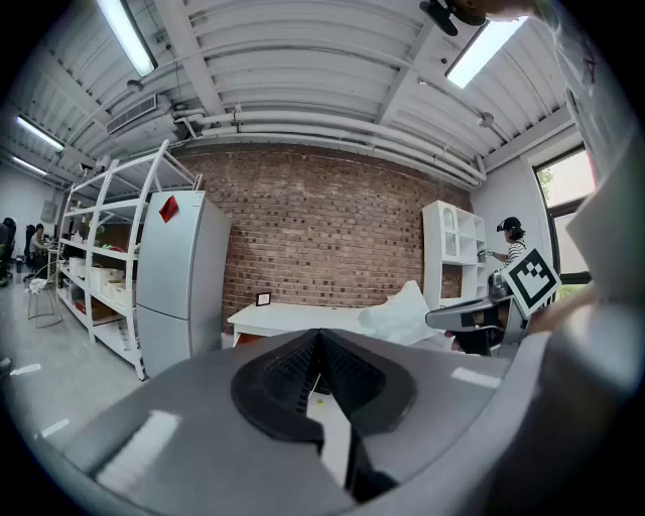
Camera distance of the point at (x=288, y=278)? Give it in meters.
1.432 meters.

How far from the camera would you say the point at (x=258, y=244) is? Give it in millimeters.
1422 millimeters.

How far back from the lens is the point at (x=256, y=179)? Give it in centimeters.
147.7 centimeters.

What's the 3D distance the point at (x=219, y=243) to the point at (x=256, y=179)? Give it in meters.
0.812 meters.

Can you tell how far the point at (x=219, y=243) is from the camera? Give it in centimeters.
114.7 centimeters.

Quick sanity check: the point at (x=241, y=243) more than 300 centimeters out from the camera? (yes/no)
No.

